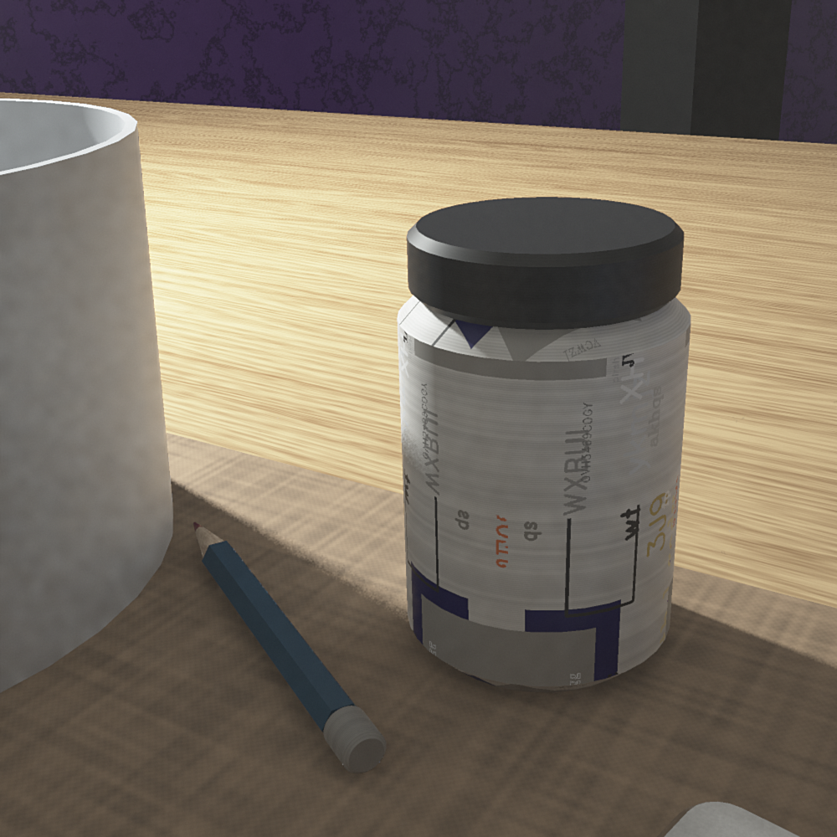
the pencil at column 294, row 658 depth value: 25.0 centimetres
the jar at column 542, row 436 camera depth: 22.1 centimetres
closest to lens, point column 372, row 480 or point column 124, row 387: point column 124, row 387
